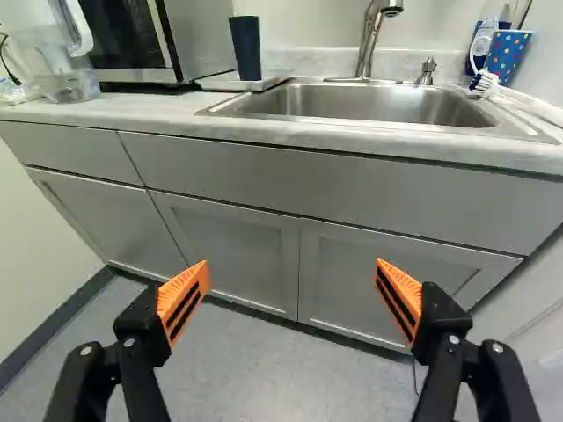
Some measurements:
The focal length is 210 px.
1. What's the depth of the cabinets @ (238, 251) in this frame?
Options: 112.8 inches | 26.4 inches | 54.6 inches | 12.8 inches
26.4 inches
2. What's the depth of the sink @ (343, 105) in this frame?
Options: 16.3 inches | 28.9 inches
28.9 inches
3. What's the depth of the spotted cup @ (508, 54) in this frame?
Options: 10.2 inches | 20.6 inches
20.6 inches
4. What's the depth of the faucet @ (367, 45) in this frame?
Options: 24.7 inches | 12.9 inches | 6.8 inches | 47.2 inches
24.7 inches
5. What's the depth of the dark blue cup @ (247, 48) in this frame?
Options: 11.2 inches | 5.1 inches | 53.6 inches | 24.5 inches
24.5 inches
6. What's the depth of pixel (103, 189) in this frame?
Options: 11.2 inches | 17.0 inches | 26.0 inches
26.0 inches
